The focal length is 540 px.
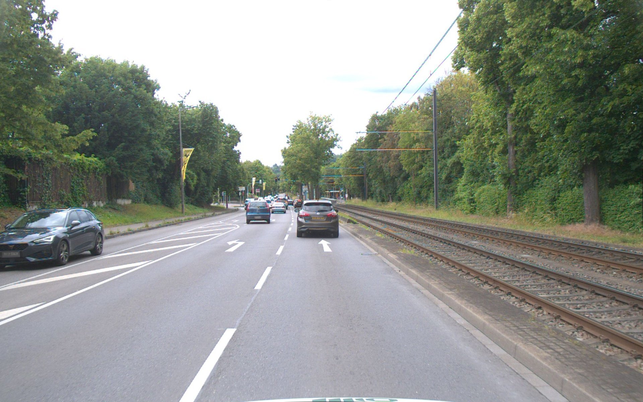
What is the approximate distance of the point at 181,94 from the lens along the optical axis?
60093 mm

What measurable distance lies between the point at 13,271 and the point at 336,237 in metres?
12.0

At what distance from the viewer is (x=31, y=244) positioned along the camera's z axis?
13230 millimetres

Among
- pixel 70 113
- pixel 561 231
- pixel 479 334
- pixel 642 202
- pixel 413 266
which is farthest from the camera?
pixel 70 113

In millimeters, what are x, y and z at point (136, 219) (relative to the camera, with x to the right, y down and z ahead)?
(-13793, 1534, 39120)

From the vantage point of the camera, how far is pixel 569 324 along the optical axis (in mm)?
7341

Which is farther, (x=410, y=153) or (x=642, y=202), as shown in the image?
(x=410, y=153)

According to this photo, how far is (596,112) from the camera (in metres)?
20.8

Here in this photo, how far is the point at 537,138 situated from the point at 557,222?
507cm

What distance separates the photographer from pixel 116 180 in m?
45.9

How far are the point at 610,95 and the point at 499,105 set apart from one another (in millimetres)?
12047

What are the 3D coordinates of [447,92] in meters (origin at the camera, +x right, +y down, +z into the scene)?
(11.65, -9.65, 52.27)

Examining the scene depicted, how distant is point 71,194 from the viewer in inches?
1352

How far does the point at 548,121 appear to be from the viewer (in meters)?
22.6

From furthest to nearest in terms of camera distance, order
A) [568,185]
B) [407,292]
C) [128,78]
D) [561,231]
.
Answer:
[128,78] → [568,185] → [561,231] → [407,292]

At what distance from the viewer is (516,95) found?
92.0 feet

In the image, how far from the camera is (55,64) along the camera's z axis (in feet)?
77.9

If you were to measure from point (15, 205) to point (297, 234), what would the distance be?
15.8 m

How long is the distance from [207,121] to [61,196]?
27.9 meters

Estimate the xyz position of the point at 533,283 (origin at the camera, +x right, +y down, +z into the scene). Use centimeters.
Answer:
(417, 164, 1088)

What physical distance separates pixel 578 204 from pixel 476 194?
14208mm

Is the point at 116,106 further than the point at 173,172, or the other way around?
the point at 173,172

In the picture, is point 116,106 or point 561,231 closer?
point 561,231
